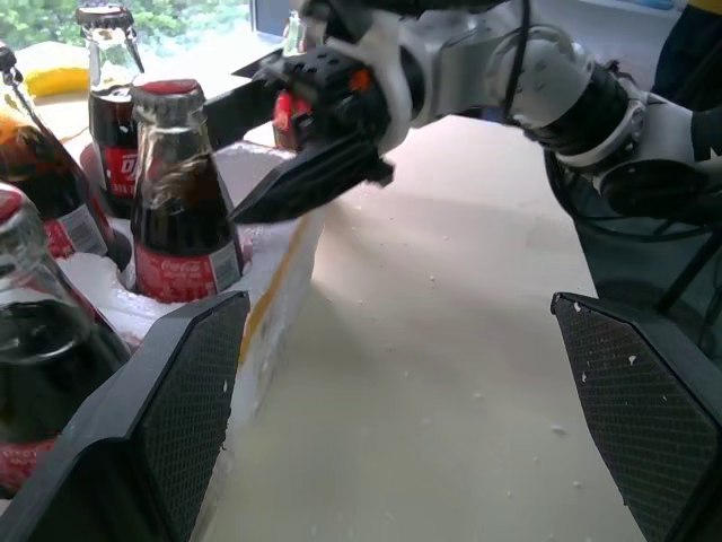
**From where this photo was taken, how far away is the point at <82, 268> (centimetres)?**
20.9cm.

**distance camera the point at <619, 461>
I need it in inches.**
3.0in.

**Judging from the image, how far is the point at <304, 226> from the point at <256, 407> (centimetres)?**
11.0cm.

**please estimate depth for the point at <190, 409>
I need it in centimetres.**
7.1cm.

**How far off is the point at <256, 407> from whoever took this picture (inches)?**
10.2in.

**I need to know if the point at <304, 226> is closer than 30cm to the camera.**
Yes.

